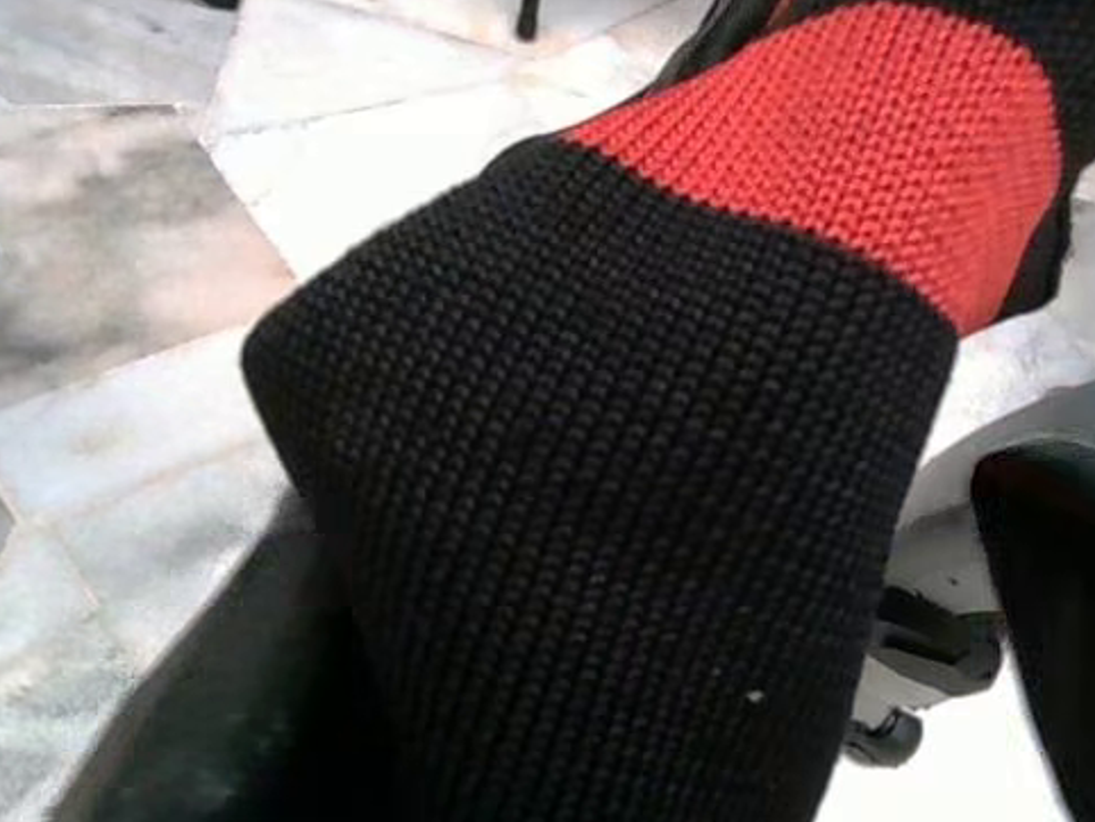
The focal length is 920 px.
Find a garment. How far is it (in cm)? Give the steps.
Position in the image: (600, 418)
Endpoints: (334, 265), (894, 516)
Size in the image = √((894 − 334)² + (516 − 265)²) = 614 px
True size ≈ 4.3 cm
Depth = focal length × true size / size in the image = 920 × 4.3 / 614 = 6.4 cm
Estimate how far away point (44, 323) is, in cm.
84.4
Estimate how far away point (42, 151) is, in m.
0.915
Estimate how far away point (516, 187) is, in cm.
6.5
